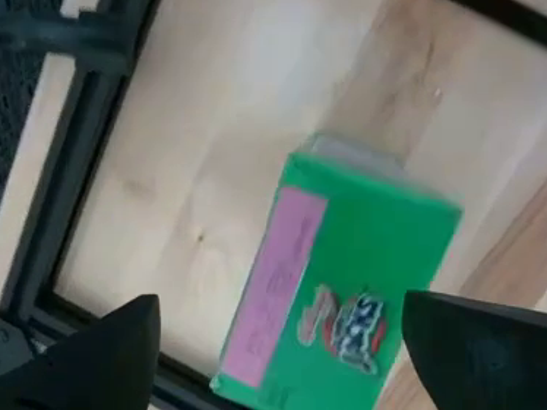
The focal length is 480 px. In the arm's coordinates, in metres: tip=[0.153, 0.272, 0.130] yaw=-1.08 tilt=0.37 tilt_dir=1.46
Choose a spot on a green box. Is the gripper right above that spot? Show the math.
Green box: at (340, 290)
Going straight down, the gripper lands at: (303, 282)
Error right in the picture ≈ 0.011 m
Error up in the picture ≈ -0.001 m
Picture right, in the arm's axes = (cos(yaw), sin(yaw)) = (cos(-1.08), sin(-1.08)) = (0.471, -0.882)
Picture up, in the arm's axes = (-sin(yaw), cos(yaw)) = (0.882, 0.471)
Move = error right · picture right + error up · picture up = 0.011 · (0.471, -0.882) + (-0.001) · (0.882, 0.471) = (0.004, -0.010) m
Target = tip + move = (0.153, 0.272) + (0.004, -0.010) = (0.157, 0.262) m
Length of the move = √(0.004² + (-0.010)²) = 0.011 m
Lined up (within 0.02 m)? 0.011 < 0.02, so yes
